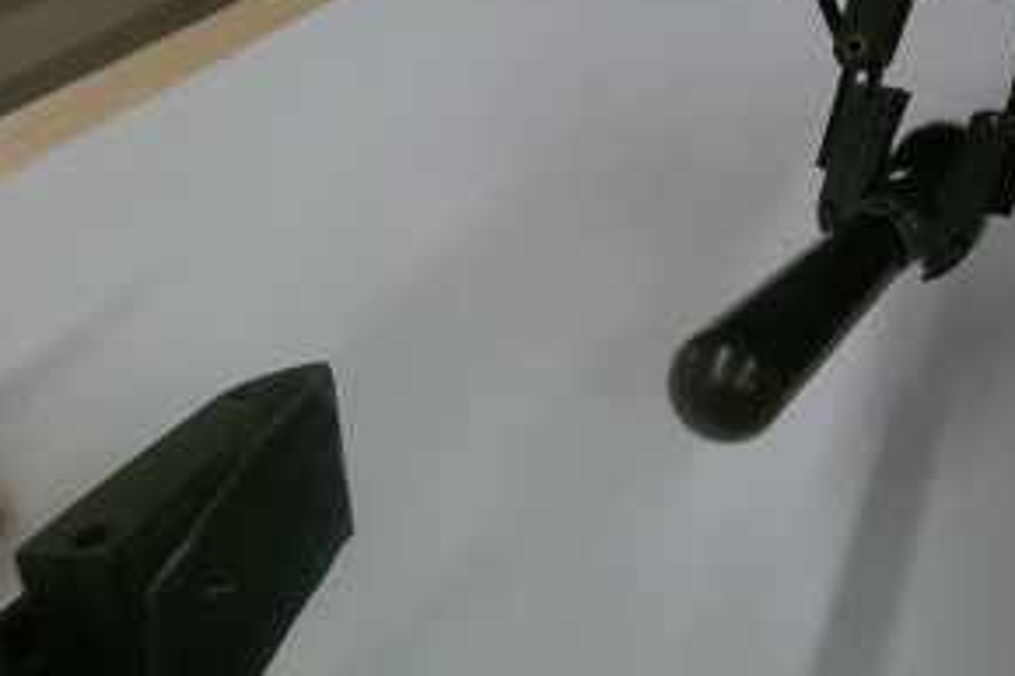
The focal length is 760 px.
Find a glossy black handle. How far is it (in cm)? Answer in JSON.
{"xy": [750, 362], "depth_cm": 10.4}
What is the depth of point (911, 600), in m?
0.213
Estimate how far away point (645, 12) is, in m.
0.470
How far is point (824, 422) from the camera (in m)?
0.256
